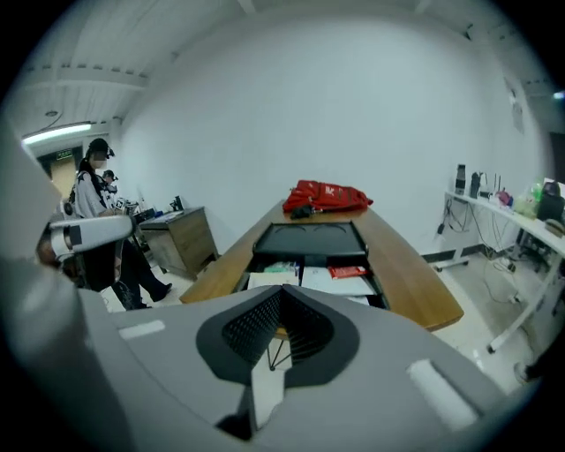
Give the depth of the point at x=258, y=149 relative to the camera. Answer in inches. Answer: 39.6 in
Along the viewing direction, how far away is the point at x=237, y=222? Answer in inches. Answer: 52.6 in
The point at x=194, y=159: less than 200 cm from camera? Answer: yes
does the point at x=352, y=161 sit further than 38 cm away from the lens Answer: yes
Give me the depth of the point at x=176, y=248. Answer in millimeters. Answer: 1059 mm
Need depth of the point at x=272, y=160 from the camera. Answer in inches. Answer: 40.1 in
